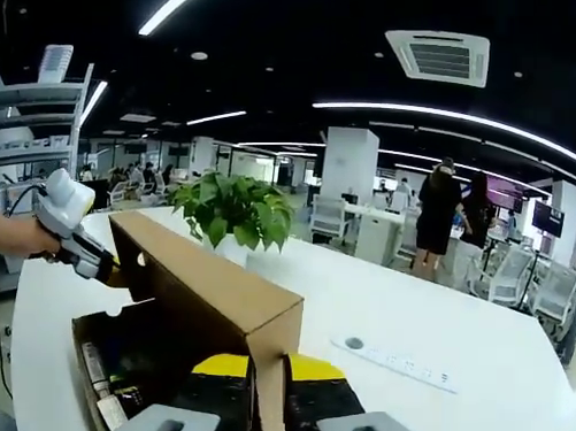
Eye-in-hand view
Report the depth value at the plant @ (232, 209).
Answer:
The plant @ (232, 209) sits about 0.63m away.
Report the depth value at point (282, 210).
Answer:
Point (282, 210) sits about 0.72m away.
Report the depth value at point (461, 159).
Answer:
Point (461, 159) sits about 4.89m away.
